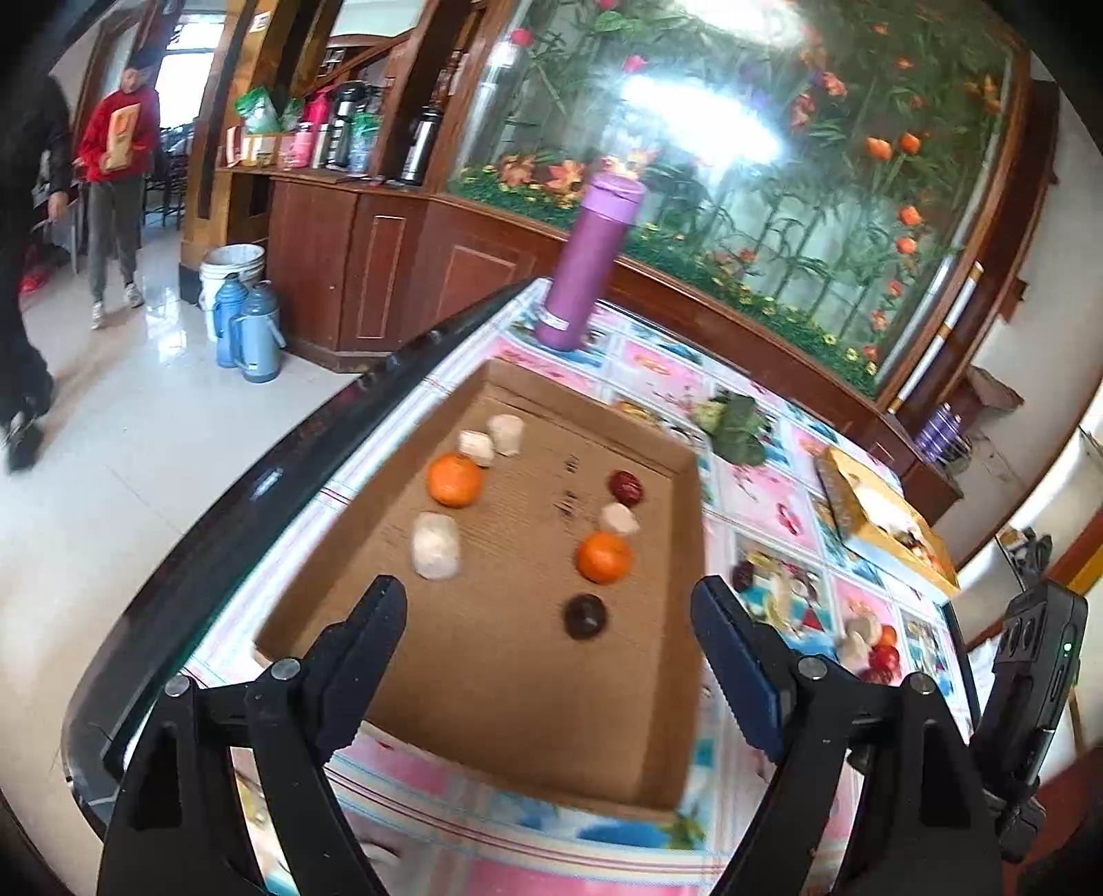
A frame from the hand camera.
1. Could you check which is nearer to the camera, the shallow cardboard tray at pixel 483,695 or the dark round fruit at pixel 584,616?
The shallow cardboard tray is the nearer one.
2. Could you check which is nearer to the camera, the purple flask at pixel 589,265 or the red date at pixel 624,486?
The red date is the nearer one.
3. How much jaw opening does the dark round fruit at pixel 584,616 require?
The dark round fruit at pixel 584,616: about 1.1 inches.
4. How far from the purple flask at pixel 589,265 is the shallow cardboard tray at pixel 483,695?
Best guess: 16.9 inches.
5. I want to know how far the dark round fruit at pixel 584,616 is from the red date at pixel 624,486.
Around 5.1 inches, point to point.
